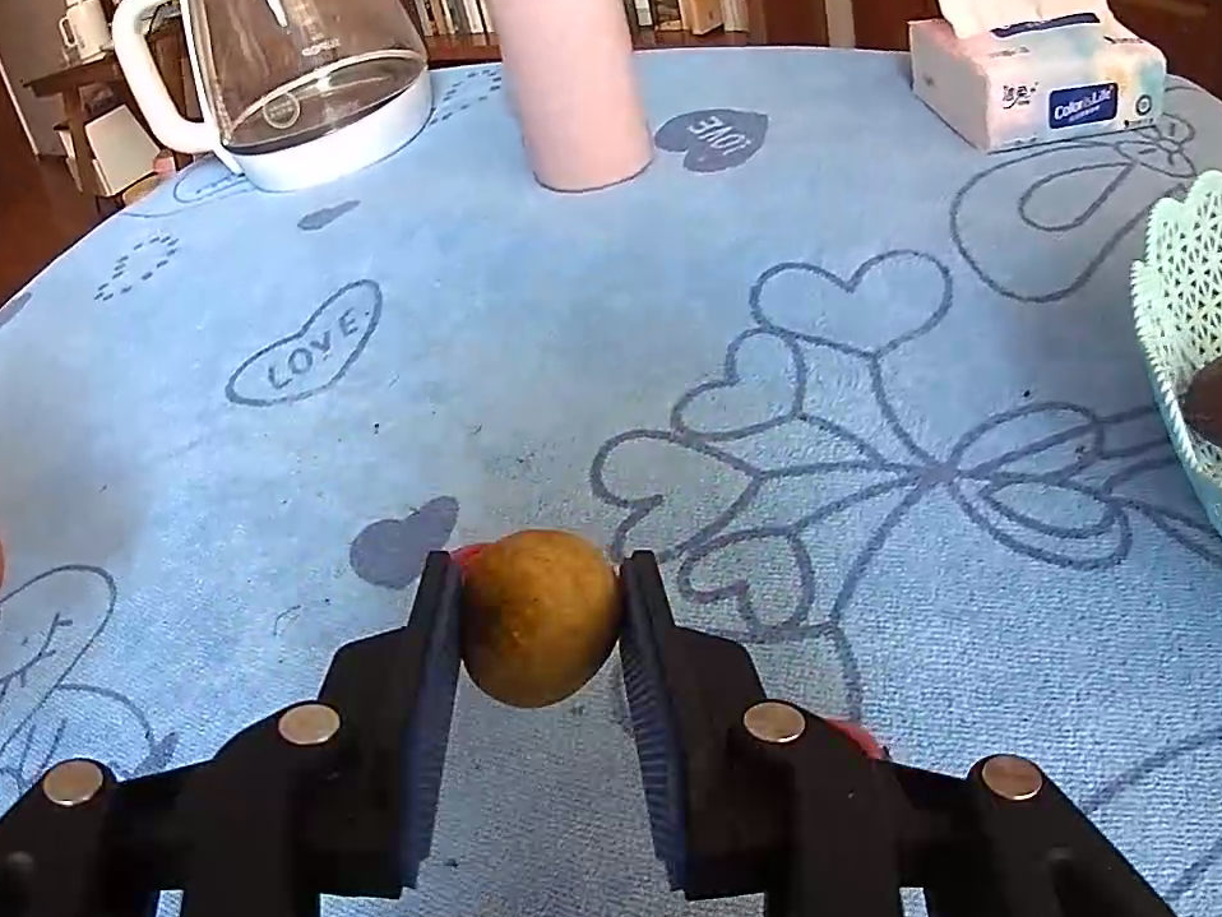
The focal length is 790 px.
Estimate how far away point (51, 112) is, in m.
3.668
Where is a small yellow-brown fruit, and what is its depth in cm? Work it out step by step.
Pixel: (538, 589)
Endpoints: (540, 529), (540, 707)
Span in pixels = 707 - 529 = 178 px
Real span ≈ 2.7 cm
Depth = focal length * real span / span in pixels = 790 * 2.7 / 178 = 12.0 cm
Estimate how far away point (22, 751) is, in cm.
19.0
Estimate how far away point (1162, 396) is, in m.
0.137
